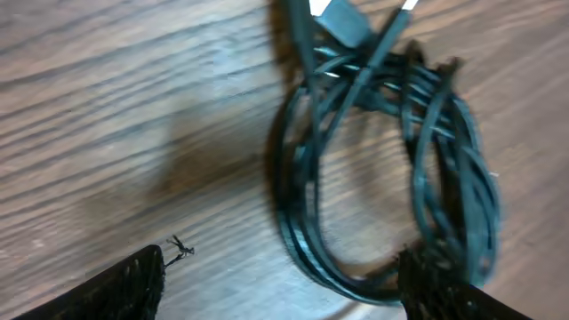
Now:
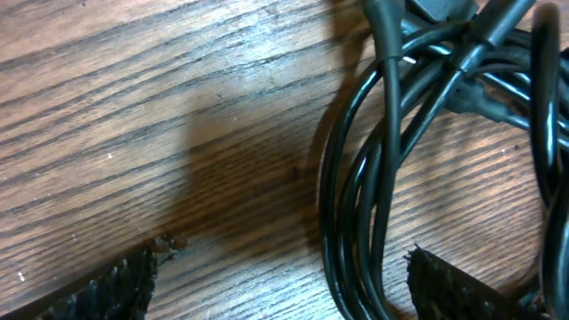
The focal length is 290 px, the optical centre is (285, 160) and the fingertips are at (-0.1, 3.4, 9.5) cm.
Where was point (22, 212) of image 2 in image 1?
[41, 191]
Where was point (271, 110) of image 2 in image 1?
[234, 111]
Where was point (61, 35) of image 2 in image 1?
[74, 56]
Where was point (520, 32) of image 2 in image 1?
[394, 56]
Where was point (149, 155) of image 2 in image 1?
[141, 145]
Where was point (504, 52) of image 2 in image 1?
[387, 70]
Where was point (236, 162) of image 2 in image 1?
[208, 150]
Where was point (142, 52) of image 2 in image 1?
[136, 68]
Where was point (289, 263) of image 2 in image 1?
[251, 227]
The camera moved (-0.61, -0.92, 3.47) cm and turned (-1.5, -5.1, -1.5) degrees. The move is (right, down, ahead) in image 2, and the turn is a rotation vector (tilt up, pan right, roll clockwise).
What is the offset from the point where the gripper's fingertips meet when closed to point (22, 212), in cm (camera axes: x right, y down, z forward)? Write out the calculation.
In image 1: (41, 191)
Lens distortion: small
Without the rotation = (41, 191) rotated by (1.5, 5.1, 1.5) degrees = (82, 176)
Disparity in x = 82 - 22 = 60 px
Pixels from centre = 82 - 285 = -203 px
Depth = (focal length × move right - pixels from centre × move ahead) / disparity = (290 × (-0.61) - (-203) × 3.47) / 60 = (-176.9 - (-704.41)) / 60 = 527.51 / 60 = 8.8 cm
Right of the camera = (x - centre x) × depth / focal length = (22 - 285) × 8.8 / 290 = -8.0 cm
Down from the camera = (y - centre y) × depth / focal length = (212 - 160) × 8.8 / 290 = 1.6 cm
From the fingertips = (right, down, depth) - fingertips = (-8.0, 1.6, 8.8) - (-0.1, 3.4, 9.5) = (-7.9, -1.8, -0.7) cm
Between the fingers? no
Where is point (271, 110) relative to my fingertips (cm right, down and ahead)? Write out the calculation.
In image 1: (234, 111)
Lens distortion: small
Without the rotation = (234, 111) rotated by (1.5, 5.1, 1.5) degrees = (261, 103)
Disparity in x = 261 - 271 = -10 px
Pixels from centre = 261 - 285 = -24 px
Depth = (focal length × move right - pixels from centre × move ahead) / disparity = (290 × (-0.61) - (-24) × 3.47) / (-10) = (-176.9 - (-83.28)) / (-10) = -93.62 / (-10) = 9.4 cm
Right of the camera = (x - centre x) × depth / focal length = (271 - 285) × 9.4 / 290 = -0.5 cm
Down from the camera = (y - centre y) × depth / focal length = (110 - 160) × 9.4 / 290 = -1.6 cm
From the fingertips = (right, down, depth) - fingertips = (-0.5, -1.6, 9.4) - (-0.1, 3.4, 9.5) = (-0.4, -5.0, -0.1) cm
Between the fingers? no
